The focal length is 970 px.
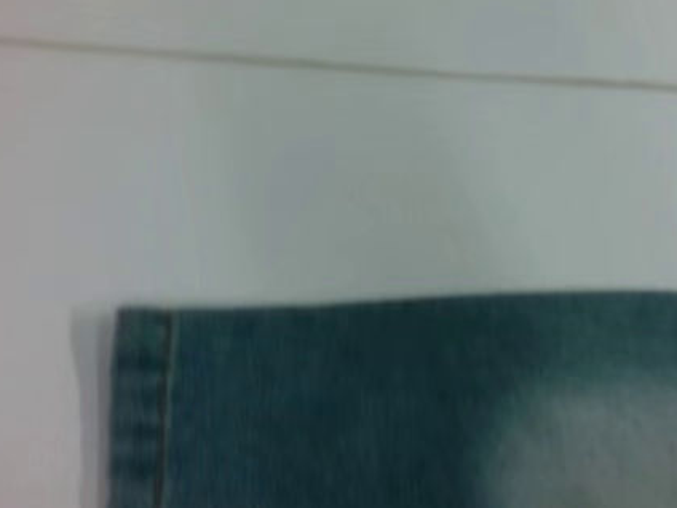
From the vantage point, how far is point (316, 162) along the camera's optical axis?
0.372m

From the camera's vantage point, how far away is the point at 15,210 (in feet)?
1.020

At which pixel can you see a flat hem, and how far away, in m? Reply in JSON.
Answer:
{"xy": [141, 473], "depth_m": 0.278}

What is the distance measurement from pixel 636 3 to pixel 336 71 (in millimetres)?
206

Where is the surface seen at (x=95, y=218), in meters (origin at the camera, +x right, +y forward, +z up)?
(-0.080, 0.321, 0.012)

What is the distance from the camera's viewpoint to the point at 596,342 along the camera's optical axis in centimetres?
36.5

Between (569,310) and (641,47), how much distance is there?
0.194m

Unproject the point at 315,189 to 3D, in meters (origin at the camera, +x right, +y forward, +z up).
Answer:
(-0.009, 0.364, 0.024)

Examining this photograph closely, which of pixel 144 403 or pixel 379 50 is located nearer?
pixel 144 403

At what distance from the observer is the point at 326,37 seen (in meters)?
0.412

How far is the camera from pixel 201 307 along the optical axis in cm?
31.6

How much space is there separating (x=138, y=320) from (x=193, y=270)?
0.030m

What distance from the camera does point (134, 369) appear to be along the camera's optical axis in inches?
11.57

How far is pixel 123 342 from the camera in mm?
297

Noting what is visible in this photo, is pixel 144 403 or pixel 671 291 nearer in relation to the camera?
pixel 144 403

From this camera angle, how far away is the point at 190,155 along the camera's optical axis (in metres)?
0.350

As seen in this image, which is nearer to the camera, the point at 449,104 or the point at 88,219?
the point at 88,219

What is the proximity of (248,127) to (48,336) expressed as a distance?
0.386 feet
